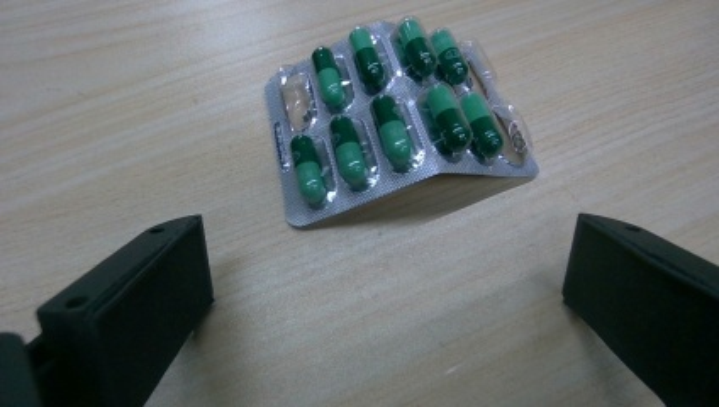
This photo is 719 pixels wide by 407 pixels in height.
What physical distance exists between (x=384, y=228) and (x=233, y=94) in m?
0.072

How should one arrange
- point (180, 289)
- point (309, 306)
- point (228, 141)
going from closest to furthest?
point (180, 289), point (309, 306), point (228, 141)

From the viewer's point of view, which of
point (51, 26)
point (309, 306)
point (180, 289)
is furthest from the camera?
point (51, 26)

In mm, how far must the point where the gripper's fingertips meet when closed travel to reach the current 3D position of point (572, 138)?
68

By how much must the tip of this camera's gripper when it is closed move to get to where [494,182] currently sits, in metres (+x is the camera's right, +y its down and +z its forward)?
(0.032, -0.014, 0.000)

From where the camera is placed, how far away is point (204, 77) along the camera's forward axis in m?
0.132

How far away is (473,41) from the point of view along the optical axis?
13.8 centimetres

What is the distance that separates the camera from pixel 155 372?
66mm

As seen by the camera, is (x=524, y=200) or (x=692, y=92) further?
(x=692, y=92)

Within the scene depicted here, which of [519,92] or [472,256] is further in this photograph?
[519,92]

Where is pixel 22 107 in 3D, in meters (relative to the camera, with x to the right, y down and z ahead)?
(-0.116, -0.033, 0.125)

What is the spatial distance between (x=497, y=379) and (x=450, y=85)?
84mm

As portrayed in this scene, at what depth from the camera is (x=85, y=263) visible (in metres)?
0.101

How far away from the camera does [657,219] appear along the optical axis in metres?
0.109

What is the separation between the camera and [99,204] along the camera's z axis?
10.9 centimetres

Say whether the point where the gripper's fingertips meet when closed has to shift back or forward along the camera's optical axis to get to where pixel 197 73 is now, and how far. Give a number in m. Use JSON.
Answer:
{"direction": "forward", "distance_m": 0.020}

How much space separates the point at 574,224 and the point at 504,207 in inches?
0.80

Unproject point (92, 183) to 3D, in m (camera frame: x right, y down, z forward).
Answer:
(-0.082, -0.006, 0.112)

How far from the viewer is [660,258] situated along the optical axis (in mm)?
63

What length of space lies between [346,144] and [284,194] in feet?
0.079

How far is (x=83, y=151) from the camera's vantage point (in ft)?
0.385

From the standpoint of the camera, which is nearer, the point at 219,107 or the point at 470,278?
the point at 470,278

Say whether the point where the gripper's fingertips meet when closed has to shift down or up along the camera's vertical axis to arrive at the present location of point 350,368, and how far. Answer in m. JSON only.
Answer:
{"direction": "down", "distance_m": 0.033}

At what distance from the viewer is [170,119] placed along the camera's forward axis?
0.124 m

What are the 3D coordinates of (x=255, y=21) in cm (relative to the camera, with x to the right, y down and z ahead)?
(-4.2, -7.3, 14.6)

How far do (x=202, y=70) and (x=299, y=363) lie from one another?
0.107 meters

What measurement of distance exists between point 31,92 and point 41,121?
0.015 meters
